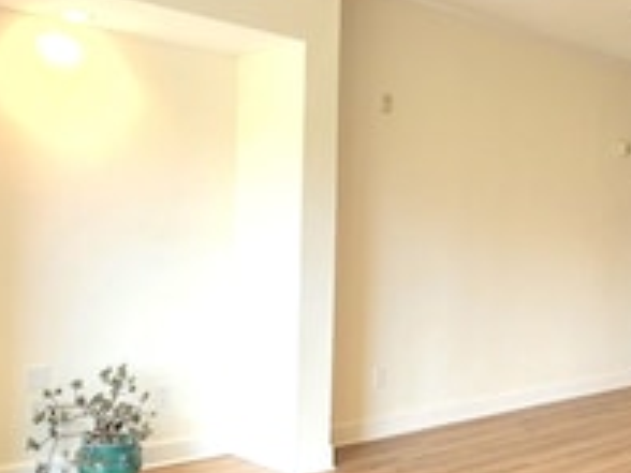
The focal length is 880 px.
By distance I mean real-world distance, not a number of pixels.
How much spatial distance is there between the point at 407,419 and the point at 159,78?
2617 millimetres

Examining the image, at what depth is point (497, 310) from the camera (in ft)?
20.3

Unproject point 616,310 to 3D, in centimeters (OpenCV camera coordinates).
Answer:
(257, 63, 720)

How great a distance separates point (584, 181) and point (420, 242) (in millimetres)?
1933

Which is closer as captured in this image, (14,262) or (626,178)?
(14,262)

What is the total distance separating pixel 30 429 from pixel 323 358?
1485 millimetres

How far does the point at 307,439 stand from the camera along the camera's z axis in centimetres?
463

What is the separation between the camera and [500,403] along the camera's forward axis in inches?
244

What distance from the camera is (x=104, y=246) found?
180 inches

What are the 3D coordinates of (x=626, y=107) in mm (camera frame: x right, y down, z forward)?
(2634, -1074, 7210)

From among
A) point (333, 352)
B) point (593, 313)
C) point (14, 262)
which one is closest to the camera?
point (14, 262)

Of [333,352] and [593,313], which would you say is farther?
[593,313]

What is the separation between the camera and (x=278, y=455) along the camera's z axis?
4.69m

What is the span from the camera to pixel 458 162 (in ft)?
19.3

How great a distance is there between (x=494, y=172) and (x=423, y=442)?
198cm

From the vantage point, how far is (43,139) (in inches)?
171

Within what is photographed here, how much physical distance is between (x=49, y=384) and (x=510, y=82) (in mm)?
3735

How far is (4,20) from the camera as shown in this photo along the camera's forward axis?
420 cm

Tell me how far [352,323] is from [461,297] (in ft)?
3.28

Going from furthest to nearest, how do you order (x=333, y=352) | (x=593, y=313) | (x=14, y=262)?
(x=593, y=313), (x=333, y=352), (x=14, y=262)

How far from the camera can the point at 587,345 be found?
6945 mm

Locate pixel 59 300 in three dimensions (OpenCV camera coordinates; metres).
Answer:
(-1.23, 0.32, 4.42)
